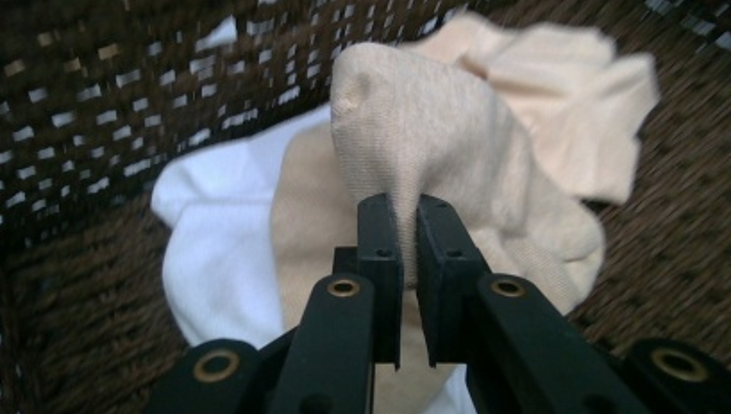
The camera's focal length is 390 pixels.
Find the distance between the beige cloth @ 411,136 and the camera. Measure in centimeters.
approx. 11.1 cm
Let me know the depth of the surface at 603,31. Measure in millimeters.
approx. 237 mm
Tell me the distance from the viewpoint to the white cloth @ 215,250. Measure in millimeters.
approx. 140 mm
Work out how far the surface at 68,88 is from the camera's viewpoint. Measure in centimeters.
approx. 14.1 cm
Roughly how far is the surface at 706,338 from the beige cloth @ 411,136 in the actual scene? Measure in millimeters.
approx. 150 mm
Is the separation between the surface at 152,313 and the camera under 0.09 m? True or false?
false
